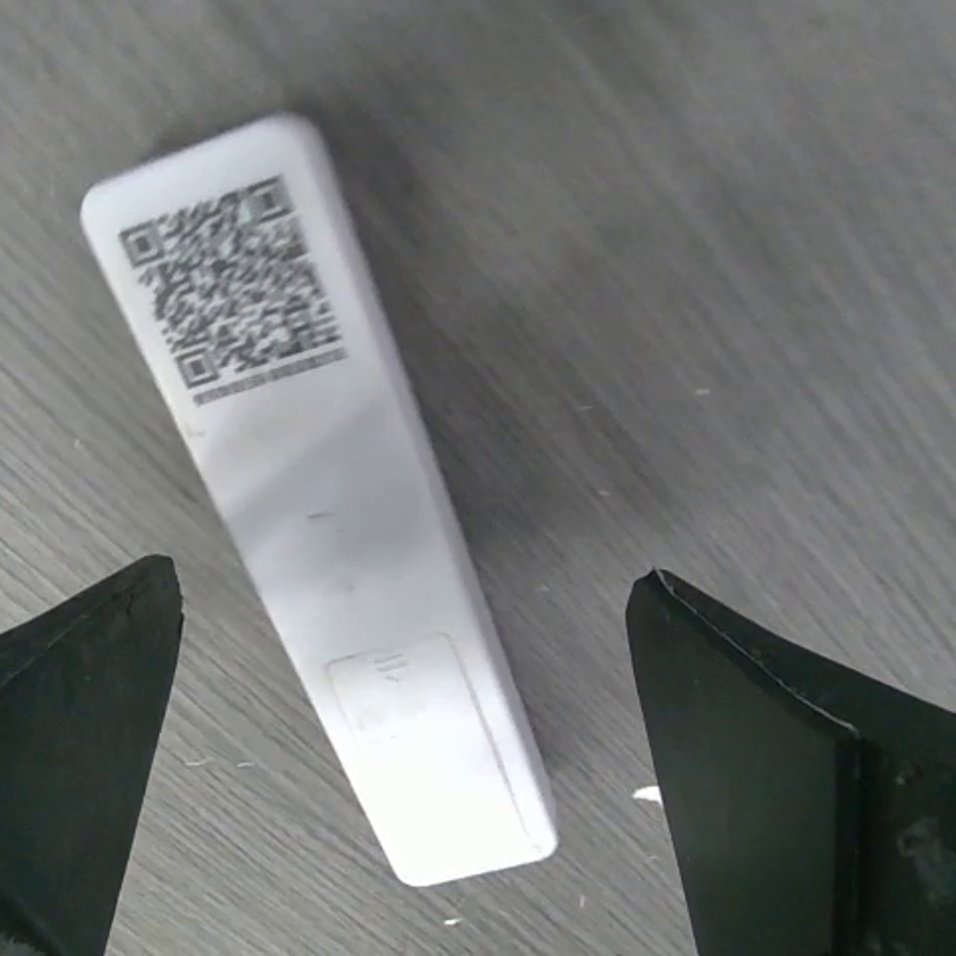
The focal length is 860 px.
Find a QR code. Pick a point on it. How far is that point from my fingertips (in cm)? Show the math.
Where the fingertips would meet: pixel (401, 579), depth: about 14.9 cm
QR code: pixel (224, 263), depth: about 12.6 cm
Forward = object depth - fingertip depth = 12.6 - 14.9 = -2.3 cm
Right of the fingertips: about -2.5 cm
Down from the fingertips: about -4.9 cm
Distance = sqrt(forward^2 + right^2 + down^2) = sqrt((-2.3)^2 + (-2.5)^2 + (-4.9)^2) = 6.0 cm
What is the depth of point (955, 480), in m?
0.16
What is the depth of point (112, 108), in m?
0.14
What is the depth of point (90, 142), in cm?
13.9
